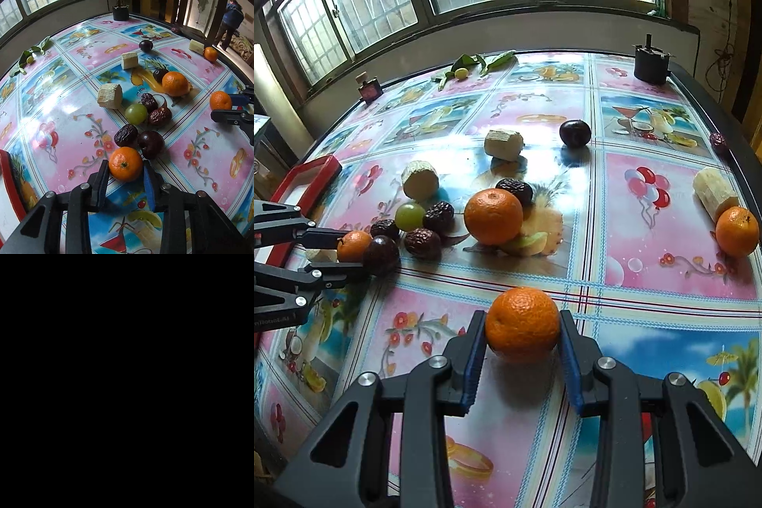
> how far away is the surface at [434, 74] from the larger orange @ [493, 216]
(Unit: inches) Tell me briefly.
Somewhere around 20.9 inches.
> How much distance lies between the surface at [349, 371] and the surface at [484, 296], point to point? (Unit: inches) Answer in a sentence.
I'd say 4.8 inches.
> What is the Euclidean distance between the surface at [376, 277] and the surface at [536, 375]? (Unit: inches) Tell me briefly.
Roughly 5.5 inches.
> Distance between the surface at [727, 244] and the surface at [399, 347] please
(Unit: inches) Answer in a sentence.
My estimate is 9.2 inches.
